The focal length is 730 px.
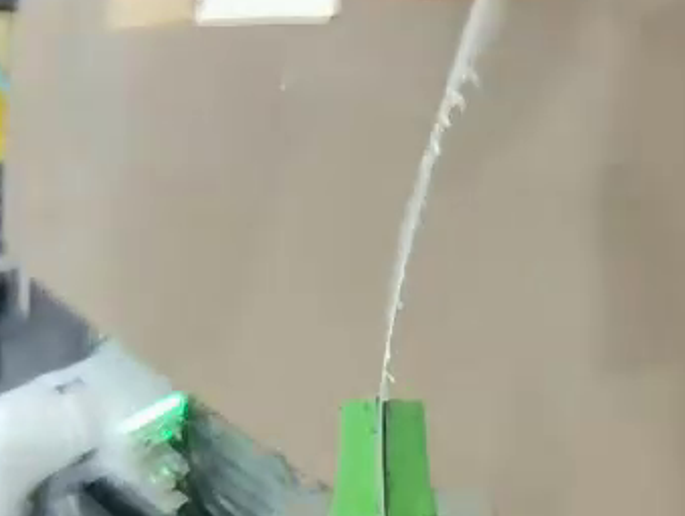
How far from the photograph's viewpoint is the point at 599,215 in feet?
1.341

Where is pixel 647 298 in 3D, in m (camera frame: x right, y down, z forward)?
(0.176, 0.023, 0.400)

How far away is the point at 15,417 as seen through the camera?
30.04 inches

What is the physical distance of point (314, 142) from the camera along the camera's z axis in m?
0.529

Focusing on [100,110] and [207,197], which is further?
[100,110]

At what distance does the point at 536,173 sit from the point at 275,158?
8.32 inches

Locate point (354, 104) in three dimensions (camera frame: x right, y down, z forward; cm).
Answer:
(0.7, -10.6, 50.0)

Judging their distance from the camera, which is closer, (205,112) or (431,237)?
(431,237)

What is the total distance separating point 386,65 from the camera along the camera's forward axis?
1.565 feet

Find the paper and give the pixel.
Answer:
(429, 160)

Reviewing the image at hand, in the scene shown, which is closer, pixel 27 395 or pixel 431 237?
pixel 431 237

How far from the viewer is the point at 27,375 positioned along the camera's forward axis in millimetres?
2730

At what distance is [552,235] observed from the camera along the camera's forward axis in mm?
429

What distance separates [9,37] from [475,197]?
179.1 cm

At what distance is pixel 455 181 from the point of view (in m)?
0.464

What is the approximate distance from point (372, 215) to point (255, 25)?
0.577 feet

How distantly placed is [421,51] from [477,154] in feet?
0.253

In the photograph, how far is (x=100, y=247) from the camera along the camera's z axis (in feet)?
2.399
